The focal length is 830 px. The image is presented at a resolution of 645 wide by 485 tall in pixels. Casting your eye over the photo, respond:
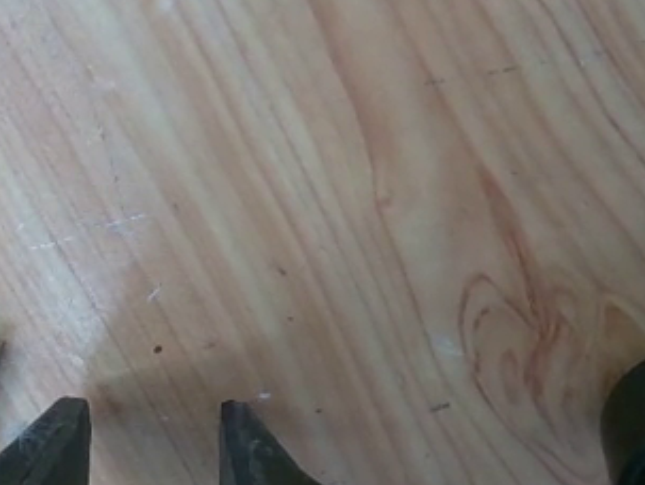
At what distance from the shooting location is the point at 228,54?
0.428 ft

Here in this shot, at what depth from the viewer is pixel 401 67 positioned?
13.1cm

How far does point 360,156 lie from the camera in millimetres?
135

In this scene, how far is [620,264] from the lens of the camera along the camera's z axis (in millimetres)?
139

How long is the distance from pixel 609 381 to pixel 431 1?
0.225ft

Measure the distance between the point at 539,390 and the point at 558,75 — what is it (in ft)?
0.17

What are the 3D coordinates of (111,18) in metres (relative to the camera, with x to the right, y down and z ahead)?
(-0.033, -0.035, 0.129)

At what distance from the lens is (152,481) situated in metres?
0.15

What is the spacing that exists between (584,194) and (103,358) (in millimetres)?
85

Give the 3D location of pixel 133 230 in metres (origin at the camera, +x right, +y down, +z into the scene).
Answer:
(-0.032, -0.002, 0.139)

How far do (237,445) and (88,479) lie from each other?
0.05 meters

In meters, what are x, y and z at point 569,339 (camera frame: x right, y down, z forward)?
(0.040, 0.016, 0.143)

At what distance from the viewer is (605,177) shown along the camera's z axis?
0.14 meters

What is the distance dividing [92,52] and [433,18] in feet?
0.17

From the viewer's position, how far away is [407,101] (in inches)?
5.19

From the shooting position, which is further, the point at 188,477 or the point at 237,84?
the point at 188,477

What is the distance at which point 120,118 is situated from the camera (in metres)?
0.13

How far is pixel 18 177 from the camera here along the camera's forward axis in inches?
5.37

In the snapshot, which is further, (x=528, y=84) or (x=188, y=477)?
(x=188, y=477)

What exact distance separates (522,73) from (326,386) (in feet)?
0.20
